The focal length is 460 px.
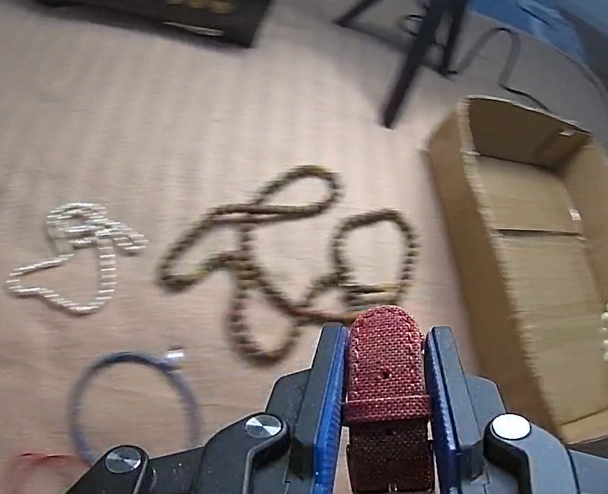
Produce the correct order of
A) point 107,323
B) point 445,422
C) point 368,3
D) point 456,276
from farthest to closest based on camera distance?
1. point 368,3
2. point 456,276
3. point 107,323
4. point 445,422

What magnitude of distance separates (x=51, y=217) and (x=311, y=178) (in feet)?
0.59

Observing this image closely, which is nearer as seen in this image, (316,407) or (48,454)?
(316,407)

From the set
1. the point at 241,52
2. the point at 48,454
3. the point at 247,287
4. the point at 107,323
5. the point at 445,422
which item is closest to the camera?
the point at 445,422

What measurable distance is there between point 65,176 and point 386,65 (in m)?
0.30

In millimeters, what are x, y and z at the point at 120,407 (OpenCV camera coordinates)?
(-101, 86, 223)

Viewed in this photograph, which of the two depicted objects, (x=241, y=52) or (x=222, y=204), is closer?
(x=222, y=204)

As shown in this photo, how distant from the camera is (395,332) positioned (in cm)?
11.3

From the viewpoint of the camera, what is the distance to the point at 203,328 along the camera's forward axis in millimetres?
256

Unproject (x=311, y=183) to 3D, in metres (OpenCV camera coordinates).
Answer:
(0.005, -0.045, 0.323)

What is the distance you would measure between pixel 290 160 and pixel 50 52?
0.22 meters

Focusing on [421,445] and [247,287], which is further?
[247,287]

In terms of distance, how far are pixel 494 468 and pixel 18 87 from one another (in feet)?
1.20

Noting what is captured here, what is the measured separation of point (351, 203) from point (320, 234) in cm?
3.6

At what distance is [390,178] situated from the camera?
34.6 centimetres

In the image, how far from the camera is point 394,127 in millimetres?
376

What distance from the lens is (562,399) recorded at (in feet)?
0.95

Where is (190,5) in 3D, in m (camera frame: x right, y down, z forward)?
(-0.098, -0.188, 0.323)

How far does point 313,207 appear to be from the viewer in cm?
31.2

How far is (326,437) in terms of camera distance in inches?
3.16

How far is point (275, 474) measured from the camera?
2.93 inches

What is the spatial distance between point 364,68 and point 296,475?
39.0cm

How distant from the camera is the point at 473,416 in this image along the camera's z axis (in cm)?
8.1
